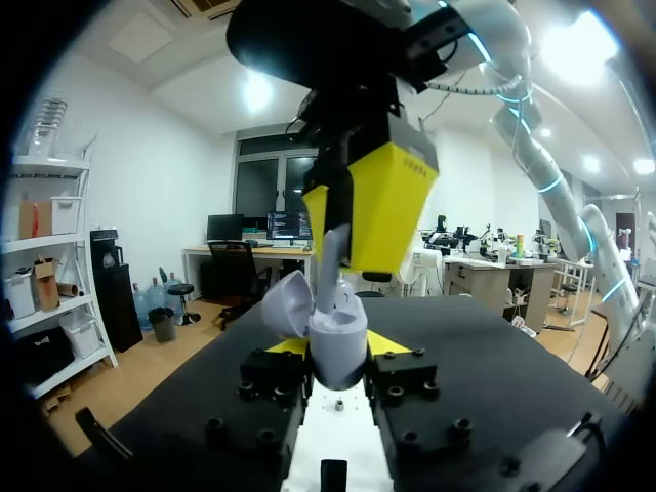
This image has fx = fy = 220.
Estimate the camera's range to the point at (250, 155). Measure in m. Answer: Estimated at 2.95 m.
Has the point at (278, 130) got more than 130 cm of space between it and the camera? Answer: yes
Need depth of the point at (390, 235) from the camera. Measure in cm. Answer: Depth: 7 cm.
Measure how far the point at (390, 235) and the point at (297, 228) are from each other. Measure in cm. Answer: Around 250 cm, point to point.
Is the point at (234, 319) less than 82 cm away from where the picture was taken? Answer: no
